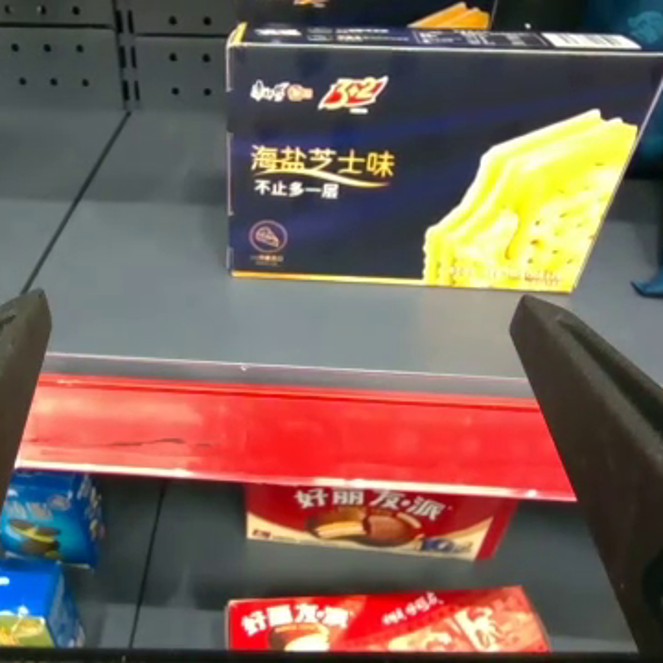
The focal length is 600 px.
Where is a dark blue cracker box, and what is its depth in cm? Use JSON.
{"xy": [431, 144], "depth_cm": 24.0}
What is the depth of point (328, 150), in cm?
24.6
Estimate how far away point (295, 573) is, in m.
0.597
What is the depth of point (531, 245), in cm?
26.4
